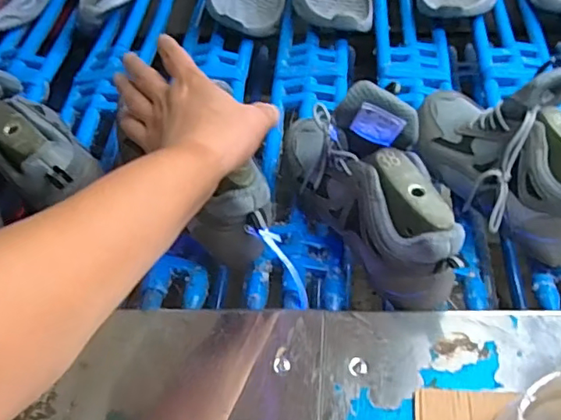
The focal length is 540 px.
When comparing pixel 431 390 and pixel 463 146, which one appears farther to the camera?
pixel 463 146

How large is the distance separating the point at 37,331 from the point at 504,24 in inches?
30.68

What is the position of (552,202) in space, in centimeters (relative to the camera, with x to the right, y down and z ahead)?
(24.5, -0.7, 46.7)

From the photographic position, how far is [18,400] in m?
0.280

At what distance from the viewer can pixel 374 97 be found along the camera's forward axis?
462mm

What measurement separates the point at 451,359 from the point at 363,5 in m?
0.595

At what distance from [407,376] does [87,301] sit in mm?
249

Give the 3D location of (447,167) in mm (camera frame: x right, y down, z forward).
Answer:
(183, -45, 578)

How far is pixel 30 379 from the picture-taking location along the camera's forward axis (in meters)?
0.283

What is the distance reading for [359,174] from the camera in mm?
474

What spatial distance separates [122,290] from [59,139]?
26.5 centimetres

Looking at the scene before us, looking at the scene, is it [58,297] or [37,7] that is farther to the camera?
[37,7]

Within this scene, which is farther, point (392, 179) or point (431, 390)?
point (392, 179)

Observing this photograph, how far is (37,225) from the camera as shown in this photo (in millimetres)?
315

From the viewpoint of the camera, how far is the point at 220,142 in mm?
414

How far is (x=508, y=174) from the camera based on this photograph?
1.635 ft

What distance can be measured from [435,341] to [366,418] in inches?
3.56

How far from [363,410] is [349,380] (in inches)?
1.06

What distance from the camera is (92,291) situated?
317mm

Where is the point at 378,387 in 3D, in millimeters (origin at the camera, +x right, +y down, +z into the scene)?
(79, 142, 412)

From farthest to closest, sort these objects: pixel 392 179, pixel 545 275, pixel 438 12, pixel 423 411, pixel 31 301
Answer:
pixel 438 12 > pixel 545 275 > pixel 392 179 > pixel 423 411 > pixel 31 301

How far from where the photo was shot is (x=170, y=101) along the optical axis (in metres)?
0.458

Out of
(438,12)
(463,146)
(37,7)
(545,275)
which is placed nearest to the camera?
(545,275)
